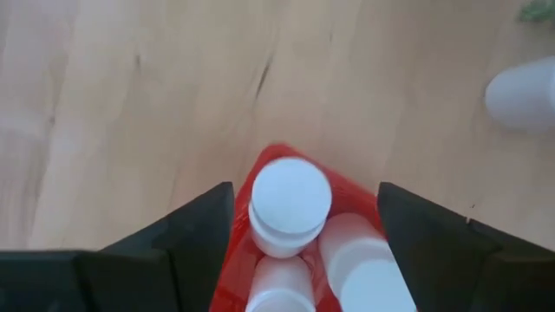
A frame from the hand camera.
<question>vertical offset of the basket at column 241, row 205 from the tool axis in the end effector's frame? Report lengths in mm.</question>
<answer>Down: 45 millimeters</answer>
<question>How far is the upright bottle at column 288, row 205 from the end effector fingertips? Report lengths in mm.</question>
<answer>12 millimeters</answer>
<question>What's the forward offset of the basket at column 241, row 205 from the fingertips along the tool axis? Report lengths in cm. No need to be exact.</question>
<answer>8 centimeters</answer>
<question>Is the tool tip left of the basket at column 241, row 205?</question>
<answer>No</answer>
